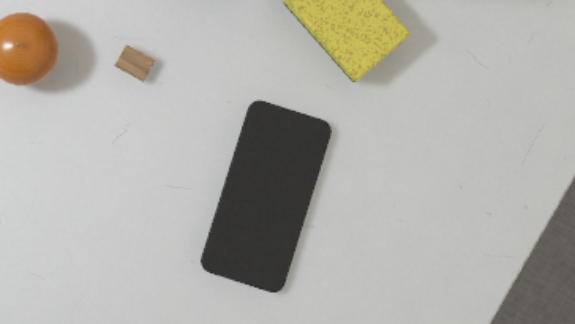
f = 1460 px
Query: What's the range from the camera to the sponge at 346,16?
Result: 1.2 meters
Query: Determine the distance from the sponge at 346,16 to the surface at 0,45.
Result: 0.3 meters
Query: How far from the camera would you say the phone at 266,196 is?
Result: 1.2 meters
